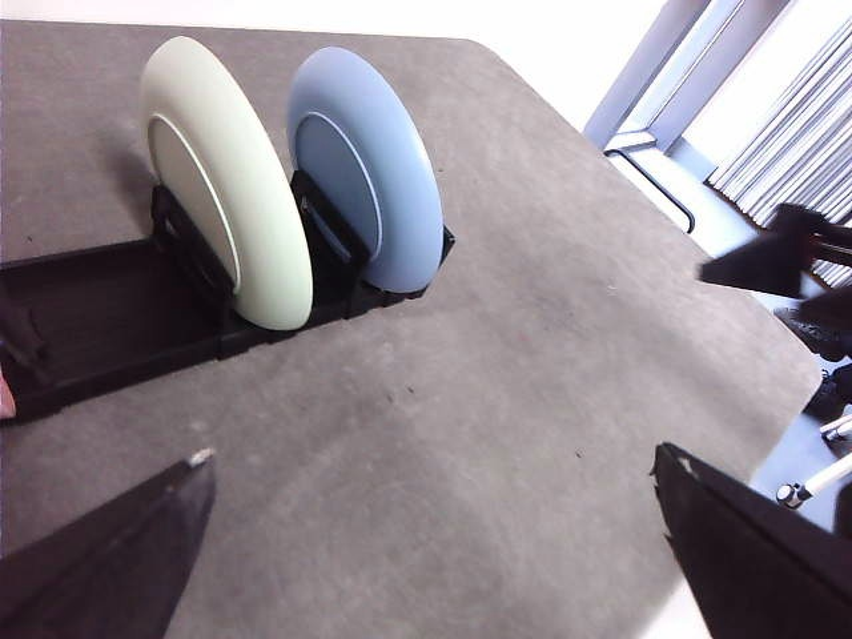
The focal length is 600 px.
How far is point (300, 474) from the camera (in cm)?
41.9
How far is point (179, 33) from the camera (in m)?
0.706
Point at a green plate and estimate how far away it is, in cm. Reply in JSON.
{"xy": [228, 180], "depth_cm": 33.2}
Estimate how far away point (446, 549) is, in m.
0.427
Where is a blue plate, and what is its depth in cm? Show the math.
Location: (366, 165)
Endpoints: (305, 61), (433, 277)
Size in pixels = sqrt((433 - 305)**2 + (277 - 61)**2) = 251 px
Physical size ~ 18.4 cm
Depth = focal length * physical size / size in pixels = 600 * 18.4 / 251 = 44.0 cm
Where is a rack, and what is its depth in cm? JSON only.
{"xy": [93, 313], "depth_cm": 42.8}
